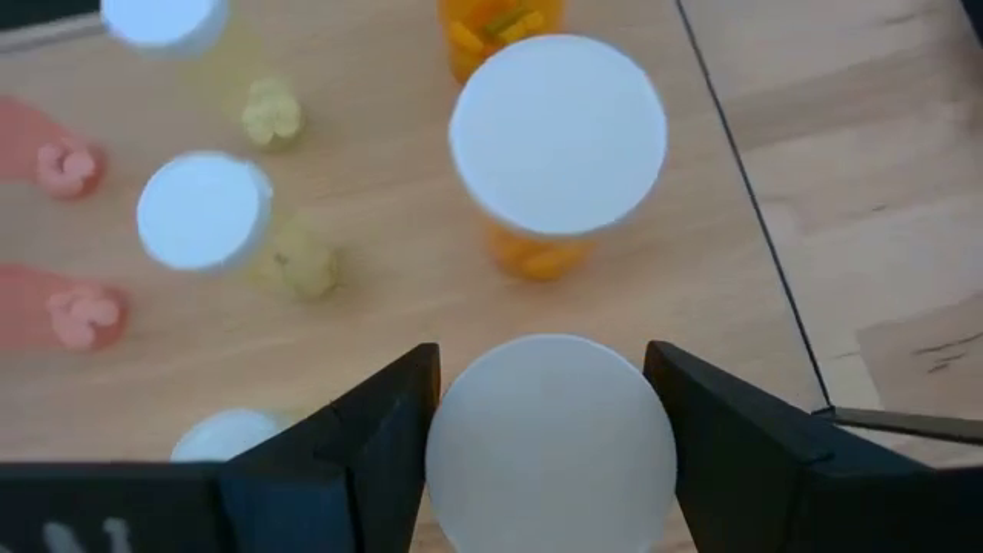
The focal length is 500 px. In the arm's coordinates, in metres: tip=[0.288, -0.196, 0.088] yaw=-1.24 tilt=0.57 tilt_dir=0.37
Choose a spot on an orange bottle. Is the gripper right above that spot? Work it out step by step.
Orange bottle: at (63, 312)
Where the gripper would land: (535, 371)
Gap right in the picture ≈ -0.159 m
Gap up in the picture ≈ 0.019 m
Picture right, in the arm's axes = (cos(yaw), sin(yaw)) = (cos(-1.24), sin(-1.24)) = (0.325, -0.946)
Picture up, in the arm's axes = (-sin(yaw), cos(yaw)) = (0.946, 0.325)
Move = gap right × picture right + gap up × picture up = -0.159 × (0.325, -0.946) + 0.019 × (0.946, 0.325) = (-0.034, 0.157) m
New position = tip + move = (0.288, -0.196) + (-0.034, 0.157) = (0.254, -0.039) m
Distance to move = √((-0.034)² + 0.157²) = 0.161 m
Lined up (within 0.02 m)? 0.161 ≥ 0.02, so no
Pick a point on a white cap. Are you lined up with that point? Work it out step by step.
White cap: at (558, 120)
Where the gripper would land: (535, 371)
Gap right in the picture ≈ 0.003 m
Gap up in the picture ≈ 0.055 m
Picture right, in the arm's axes = (cos(yaw), sin(yaw)) = (cos(-1.24), sin(-1.24)) = (0.325, -0.946)
Picture up, in the arm's axes = (-sin(yaw), cos(yaw)) = (0.946, 0.325)
Move = gap right × picture right + gap up × picture up = 0.003 × (0.325, -0.946) + 0.055 × (0.946, 0.325) = (0.053, 0.015) m
New position = tip + move = (0.288, -0.196) + (0.053, 0.015) = (0.341, -0.181) m
Distance to move = √(0.053² + 0.015²) = 0.055 m
Lined up (within 0.02 m)? 0.055 ≥ 0.02, so no
